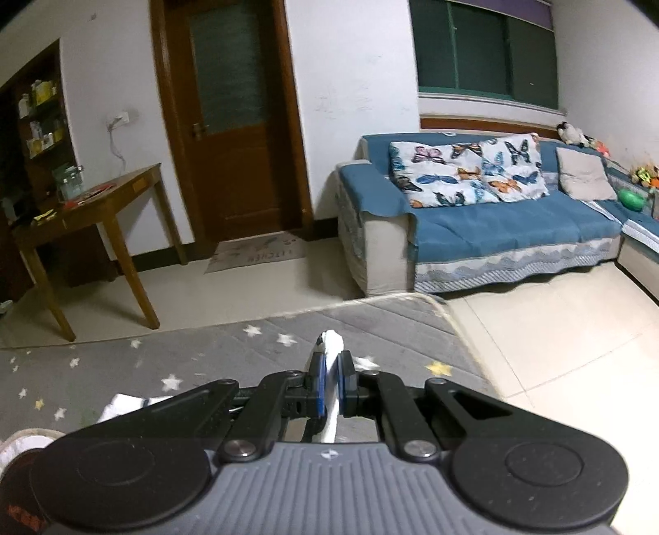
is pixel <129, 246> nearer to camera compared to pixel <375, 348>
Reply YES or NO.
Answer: NO
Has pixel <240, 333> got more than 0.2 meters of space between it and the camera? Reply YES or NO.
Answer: YES
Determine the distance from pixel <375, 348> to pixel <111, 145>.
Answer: 2.28 meters
